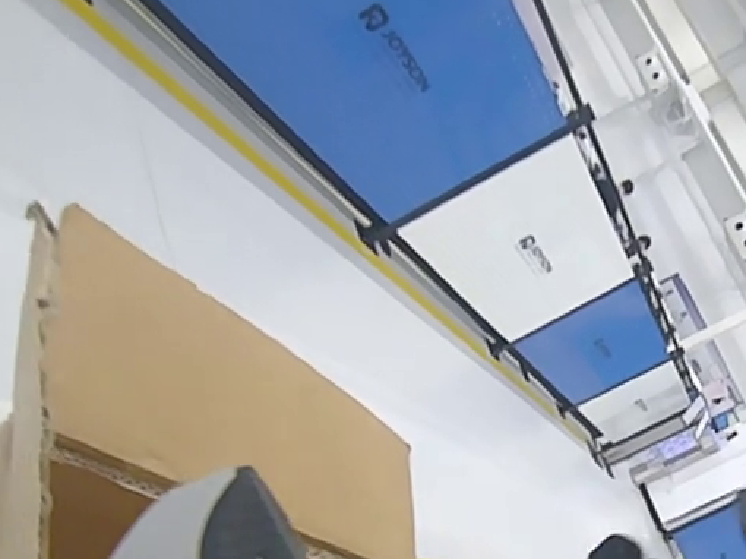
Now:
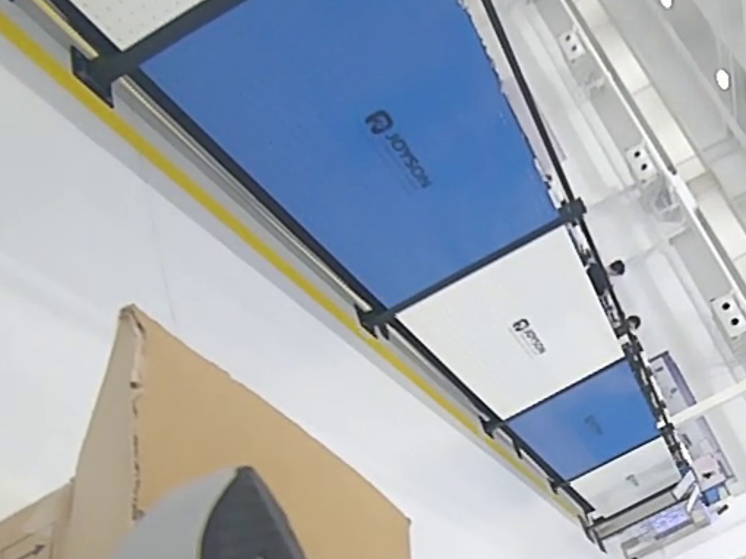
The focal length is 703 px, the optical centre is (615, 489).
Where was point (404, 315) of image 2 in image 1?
[406, 230]
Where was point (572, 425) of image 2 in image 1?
[580, 347]
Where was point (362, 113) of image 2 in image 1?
[355, 8]
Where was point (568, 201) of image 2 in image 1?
[576, 108]
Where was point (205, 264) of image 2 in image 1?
[194, 176]
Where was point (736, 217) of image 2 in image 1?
out of view
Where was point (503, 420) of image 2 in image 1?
[510, 342]
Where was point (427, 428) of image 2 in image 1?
[432, 351]
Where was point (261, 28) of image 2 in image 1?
out of view
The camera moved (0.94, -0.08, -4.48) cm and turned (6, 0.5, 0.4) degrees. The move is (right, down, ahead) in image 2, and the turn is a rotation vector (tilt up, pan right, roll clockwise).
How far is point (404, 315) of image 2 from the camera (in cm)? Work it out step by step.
Match in image 1: (406, 230)
Lens distortion: small
Without the rotation = (406, 230) rotated by (-6, -0.5, -0.4) degrees = (405, 312)
Shift in y = 312 - 315 = -3 px, too small to triangulate
Depth ≈ 322.6 cm
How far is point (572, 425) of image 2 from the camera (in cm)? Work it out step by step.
Match in image 1: (580, 347)
Lens distortion: small
Without the rotation = (580, 347) rotated by (-6, -0.5, -0.4) degrees = (574, 423)
Shift in x = 574 - 572 = 2 px, too small to triangulate
Depth ≈ 472.3 cm
